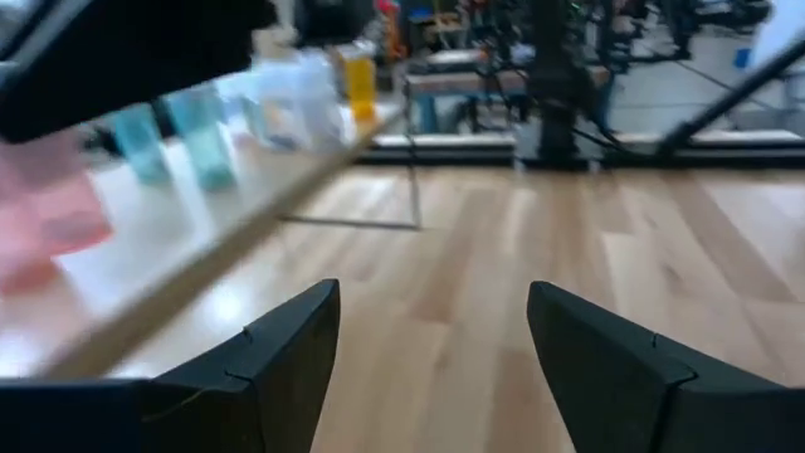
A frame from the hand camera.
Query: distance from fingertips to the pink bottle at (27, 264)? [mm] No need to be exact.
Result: Around 185 mm.
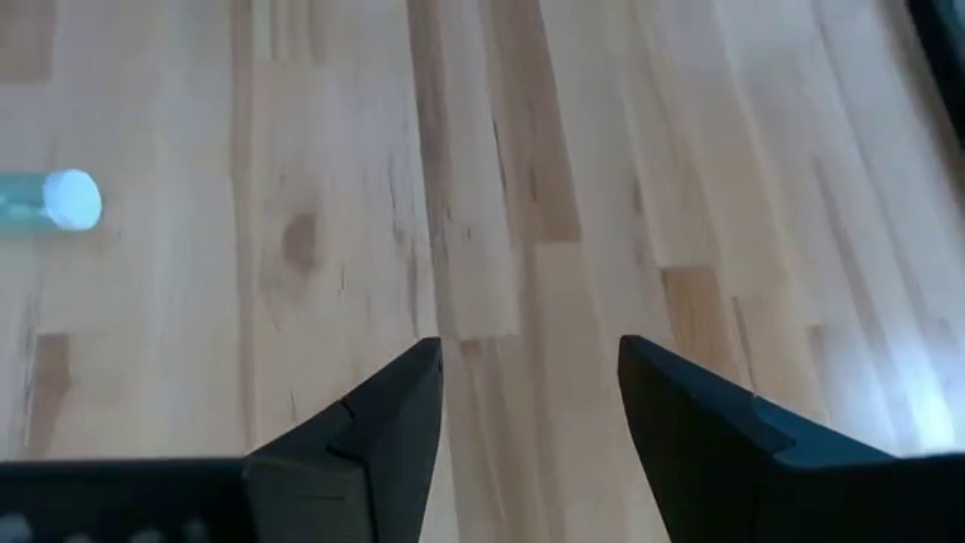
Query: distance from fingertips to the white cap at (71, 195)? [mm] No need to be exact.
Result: Around 226 mm.
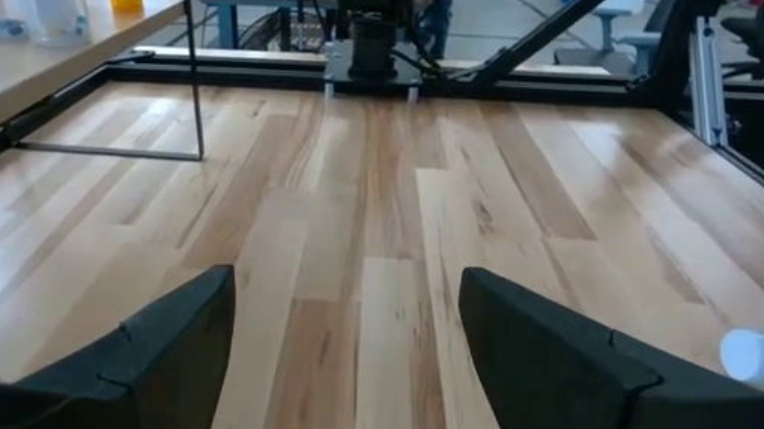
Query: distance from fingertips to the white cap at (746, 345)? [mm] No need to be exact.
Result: Around 265 mm.
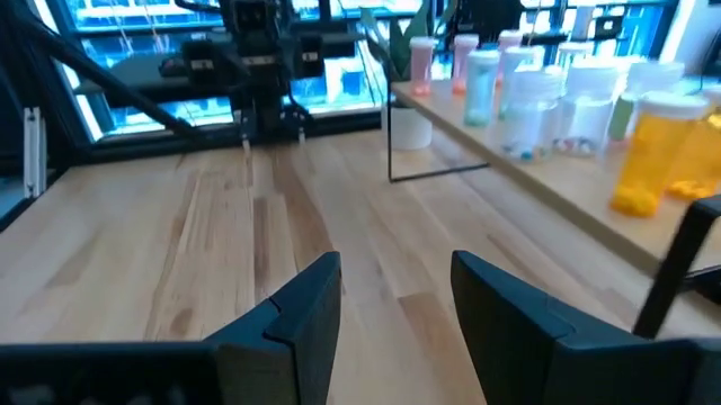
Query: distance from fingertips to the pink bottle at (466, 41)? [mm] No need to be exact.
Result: Around 379 mm.
